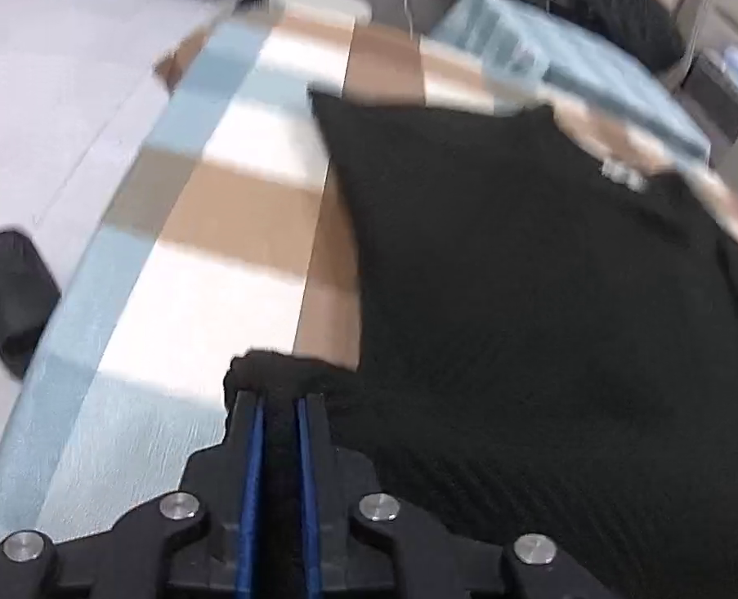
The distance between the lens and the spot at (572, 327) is 10 inches.
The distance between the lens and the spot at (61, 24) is 51 inches.
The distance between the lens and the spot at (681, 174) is 21 inches.
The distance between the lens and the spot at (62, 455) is 6 inches.
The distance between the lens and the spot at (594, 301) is 11 inches.
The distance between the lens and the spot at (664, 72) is 59 inches.
